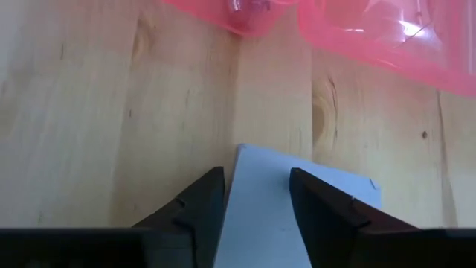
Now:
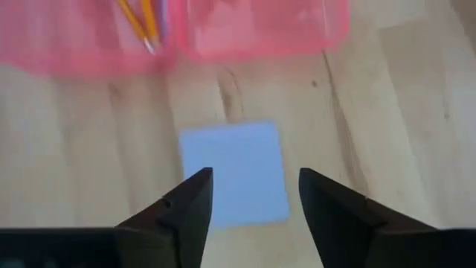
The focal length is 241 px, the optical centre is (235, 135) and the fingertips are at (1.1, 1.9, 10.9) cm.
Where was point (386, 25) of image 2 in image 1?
out of view
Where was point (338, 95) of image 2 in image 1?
[447, 159]
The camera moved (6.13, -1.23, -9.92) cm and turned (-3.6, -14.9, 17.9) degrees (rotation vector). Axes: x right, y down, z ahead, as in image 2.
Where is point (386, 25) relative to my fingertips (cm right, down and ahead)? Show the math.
Match in image 1: out of view, so can't triangulate
Depth by eye ≈ 20.0 cm
Right of the camera ≈ 12.7 cm
Down from the camera ≈ -9.2 cm
From the fingertips = (right, down, depth) − fingertips = (12.7, -9.2, 20.0) − (1.1, 1.9, 10.9) = (11.6, -11.1, 9.1) cm
Is that point where the fingertips would close? no
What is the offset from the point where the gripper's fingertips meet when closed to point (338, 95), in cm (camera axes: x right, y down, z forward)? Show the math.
Match in image 1: (447, 159)
Lens distortion: small
Corrected for the turn = (447, 159) rotated by (3.6, 14.9, -17.9) degrees = (589, 48)
Disparity in x = 589 − 338 = 251 px
Pixels from centre = 589 − 235 = 354 px
Depth = (focal length × move right − pixels from centre × move ahead) ÷ disparity = (241 × 6.13 − 354 × (-9.92)) ÷ 251 = (1477.33 − (-3511.68)) ÷ 251 = 4989.01 ÷ 251 = 19.9 cm
Right of the camera = (x − centre x) × depth ÷ focal length = (338 − 235) × 19.9 ÷ 241 = 8.5 cm
Down from the camera = (y − centre y) × depth ÷ focal length = (95 − 135) × 19.9 ÷ 241 = -3.3 cm
From the fingertips = (right, down, depth) − fingertips = (8.5, -3.3, 19.9) − (1.1, 1.9, 10.9) = (7.4, -5.2, 9.0) cm
Is that point where the fingertips would close? no
